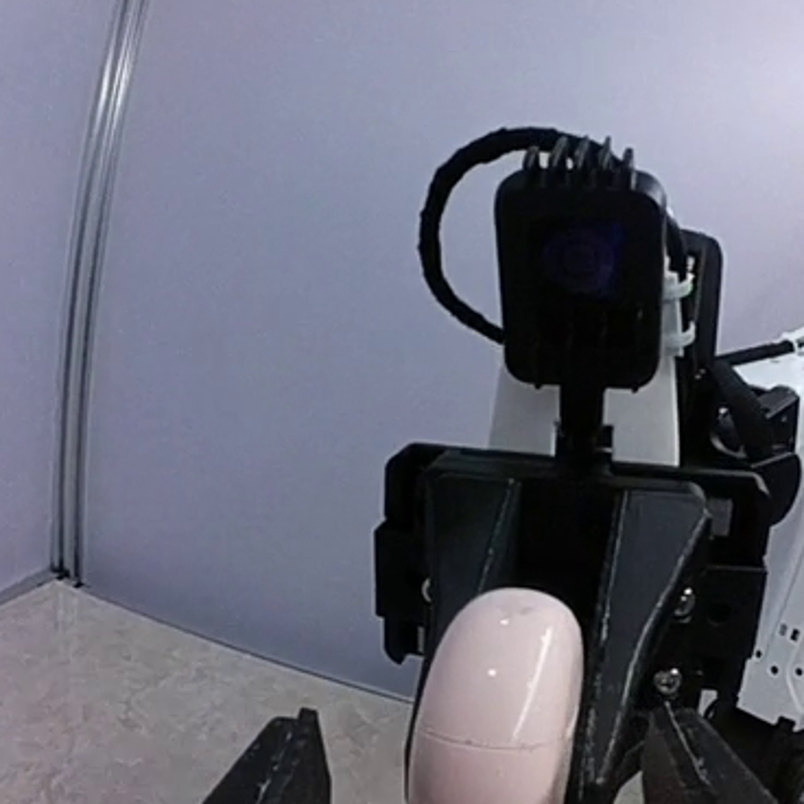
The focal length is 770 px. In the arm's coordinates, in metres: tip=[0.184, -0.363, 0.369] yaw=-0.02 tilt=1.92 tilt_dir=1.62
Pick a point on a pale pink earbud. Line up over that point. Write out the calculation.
Pale pink earbud: pixel (499, 708)
Going straight down, the gripper lands at: (484, 748)
Error right in the picture ≈ 0.001 m
Error up in the picture ≈ 0.000 m
Picture right, in the arm's axes = (cos(yaw), sin(yaw)) = (cos(-0.02), sin(-0.02)) = (1.000, -0.020)
Picture up, in the arm's axes = (-sin(yaw), cos(yaw)) = (0.020, 1.000)
Move = error right × picture right + error up × picture up = 0.001 × (1.000, -0.020) + 0.000 × (0.020, 1.000) = (0.001, 0.000) m
Goal = tip + move = (0.184, -0.363) + (0.001, 0.000) = (0.185, -0.363) m
Length of the move = √(0.001² + 0.000²) = 0.001 m
Lined up to begin with (within 0.02 m)? 0.001 < 0.02, so yes
